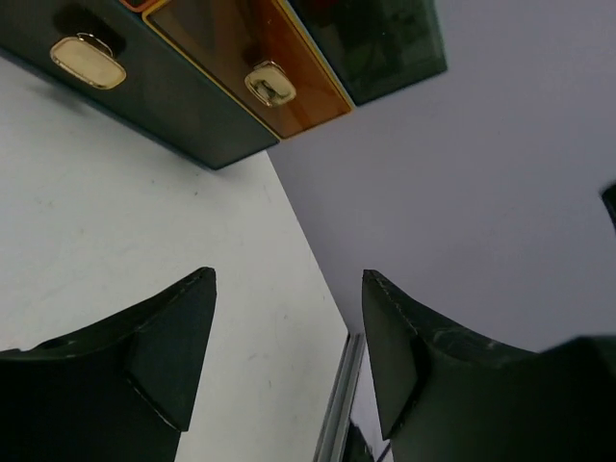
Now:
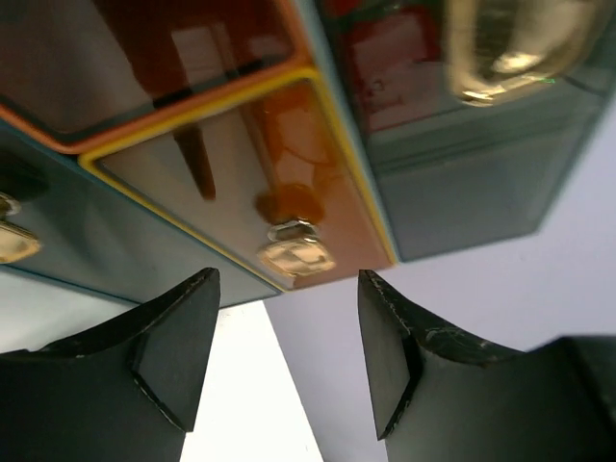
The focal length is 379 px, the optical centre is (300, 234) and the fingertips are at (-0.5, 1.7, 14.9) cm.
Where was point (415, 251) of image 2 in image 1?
[364, 95]
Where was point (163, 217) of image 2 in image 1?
[187, 58]
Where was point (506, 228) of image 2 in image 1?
[425, 67]
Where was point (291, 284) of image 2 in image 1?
[283, 130]
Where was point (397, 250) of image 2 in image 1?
[349, 95]
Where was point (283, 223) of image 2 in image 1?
[259, 63]
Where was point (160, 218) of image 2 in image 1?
[187, 61]
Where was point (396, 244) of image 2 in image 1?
[346, 88]
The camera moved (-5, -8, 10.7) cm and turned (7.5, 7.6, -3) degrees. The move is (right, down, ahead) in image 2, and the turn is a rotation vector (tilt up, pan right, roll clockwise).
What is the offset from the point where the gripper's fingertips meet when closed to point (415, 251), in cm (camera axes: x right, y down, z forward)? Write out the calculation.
Match in image 1: (364, 95)
Lens distortion: small
With the camera's turn undone = (364, 95) rotated by (-7.5, -7.6, 3) degrees = (317, 153)
Shift in x = 317 - 415 = -98 px
Pixels from centre = 317 - 300 = 17 px
Depth = (focal length * move right - pixels from centre * move ahead) / shift = (379 * (-5) - 17 * 10.7) / (-98) = (-1895 - 181.9) / (-98) = -2076.9 / (-98) = 21.2 cm
Right of the camera = (x - centre x) * depth / focal length = (415 - 300) * 21.2 / 379 = 6.4 cm
Down from the camera = (y - centre y) * depth / focal length = (251 - 234) * 21.2 / 379 = 1.0 cm
From the fingertips = (right, down, depth) - fingertips = (6.4, 1.0, 21.2) - (-0.5, 1.7, 14.9) = (6.9, -0.7, 6.3) cm
Between the fingers? no
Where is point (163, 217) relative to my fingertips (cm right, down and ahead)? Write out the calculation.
Match in image 1: (187, 58)
Lens distortion: small
With the camera's turn undone = (187, 58) rotated by (-7.5, -7.6, 3) degrees = (146, 102)
Shift in y = 102 - 217 = -115 px
Pixels from centre = 102 - 234 = -132 px
Depth = (focal length * move down - pixels from centre * move ahead) / shift = (379 * (-8) - (-132) * 10.7) / (-115) = (-3032 - (-1412.4)) / (-115) = -1619.6 / (-115) = 14.1 cm
Right of the camera = (x - centre x) * depth / focal length = (163 - 300) * 14.1 / 379 = -5.1 cm
Down from the camera = (y - centre y) * depth / focal length = (217 - 234) * 14.1 / 379 = -0.6 cm
From the fingertips = (right, down, depth) - fingertips = (-5.1, -0.6, 14.1) - (-0.5, 1.7, 14.9) = (-4.6, -2.3, -0.8) cm
Between the fingers? no
